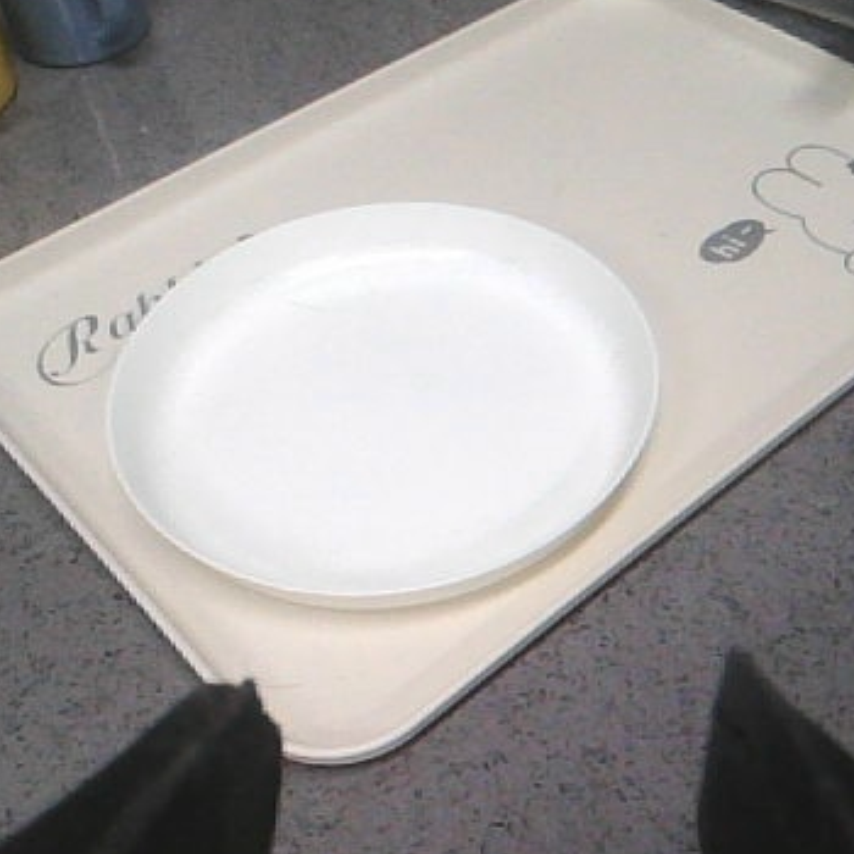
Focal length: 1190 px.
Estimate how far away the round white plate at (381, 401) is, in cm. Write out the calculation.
Physical size ≈ 18.1 cm
Opposite edges: (111, 403), (655, 403)
Apparent size = 655 - 111 = 544 px
Distance = focal length * physical size / apparent size = 1190 * 18.1 / 544 = 39.6 cm
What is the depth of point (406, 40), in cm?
57.8
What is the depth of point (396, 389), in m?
0.42
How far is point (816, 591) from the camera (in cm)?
36.0
